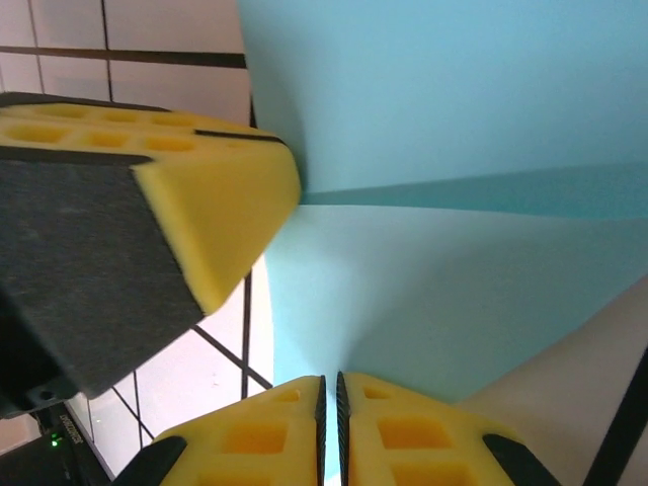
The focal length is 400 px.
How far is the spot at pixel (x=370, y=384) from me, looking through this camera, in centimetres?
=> 8.2 centimetres
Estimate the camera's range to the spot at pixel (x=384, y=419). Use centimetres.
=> 6.9 centimetres
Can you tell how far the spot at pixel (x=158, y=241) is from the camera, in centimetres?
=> 7.4 centimetres
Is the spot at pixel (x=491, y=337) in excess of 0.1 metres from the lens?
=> No
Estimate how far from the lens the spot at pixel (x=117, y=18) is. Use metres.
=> 0.154 metres
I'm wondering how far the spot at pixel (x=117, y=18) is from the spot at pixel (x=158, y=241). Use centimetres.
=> 12.9 centimetres
